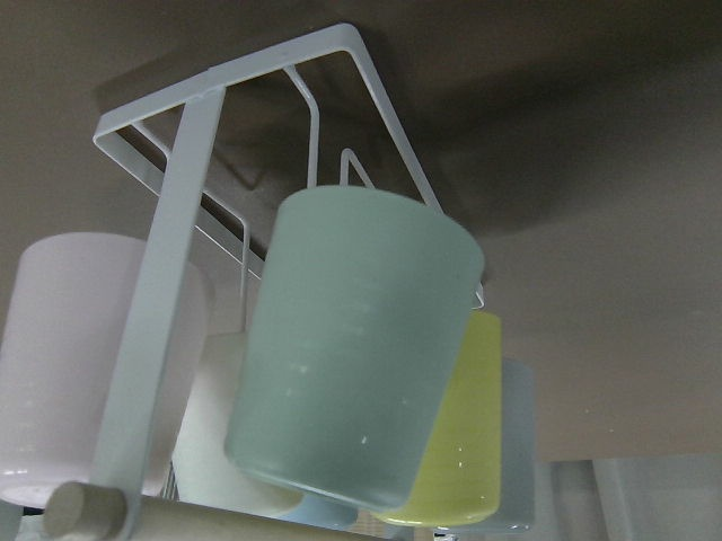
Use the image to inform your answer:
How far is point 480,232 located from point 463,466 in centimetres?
15.2

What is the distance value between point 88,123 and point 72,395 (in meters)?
0.142

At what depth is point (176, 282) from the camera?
0.548 feet

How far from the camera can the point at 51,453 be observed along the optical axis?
0.159 m

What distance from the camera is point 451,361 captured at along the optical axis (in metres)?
0.163

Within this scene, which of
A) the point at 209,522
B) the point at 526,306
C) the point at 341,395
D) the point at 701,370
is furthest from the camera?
the point at 701,370

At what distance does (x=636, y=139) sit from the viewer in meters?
0.245

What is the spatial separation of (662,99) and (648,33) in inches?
1.46

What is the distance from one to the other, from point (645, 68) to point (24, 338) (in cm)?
25.4

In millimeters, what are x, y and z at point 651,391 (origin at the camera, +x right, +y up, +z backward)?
(308, -126, -557)

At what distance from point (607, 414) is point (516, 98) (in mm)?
525

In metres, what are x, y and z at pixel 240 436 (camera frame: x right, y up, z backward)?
(-0.033, -0.045, -0.144)

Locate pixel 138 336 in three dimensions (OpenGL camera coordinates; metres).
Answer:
(-0.069, -0.019, -0.162)

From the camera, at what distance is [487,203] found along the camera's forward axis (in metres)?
0.290

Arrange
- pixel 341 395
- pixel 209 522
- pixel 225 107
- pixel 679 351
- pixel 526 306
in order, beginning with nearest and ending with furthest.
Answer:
pixel 341 395 < pixel 209 522 < pixel 225 107 < pixel 526 306 < pixel 679 351

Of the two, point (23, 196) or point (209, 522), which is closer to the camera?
point (209, 522)

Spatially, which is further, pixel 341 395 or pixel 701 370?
pixel 701 370

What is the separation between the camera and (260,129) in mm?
248

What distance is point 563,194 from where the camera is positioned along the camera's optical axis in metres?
0.281

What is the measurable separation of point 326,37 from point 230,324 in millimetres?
294

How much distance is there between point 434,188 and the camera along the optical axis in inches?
11.06

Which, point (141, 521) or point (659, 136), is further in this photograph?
point (659, 136)

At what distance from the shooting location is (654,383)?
0.536 metres
